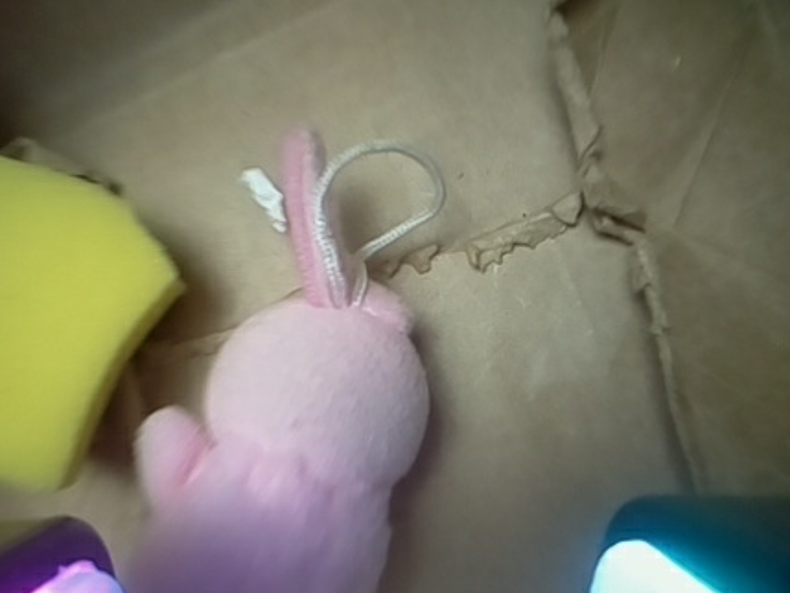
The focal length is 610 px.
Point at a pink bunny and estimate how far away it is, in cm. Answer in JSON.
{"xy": [253, 577], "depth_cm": 8.7}
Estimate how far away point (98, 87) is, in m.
0.140
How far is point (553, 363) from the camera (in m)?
0.121
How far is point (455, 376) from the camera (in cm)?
12.4
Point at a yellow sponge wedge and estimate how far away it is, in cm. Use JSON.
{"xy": [63, 282], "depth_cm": 10.4}
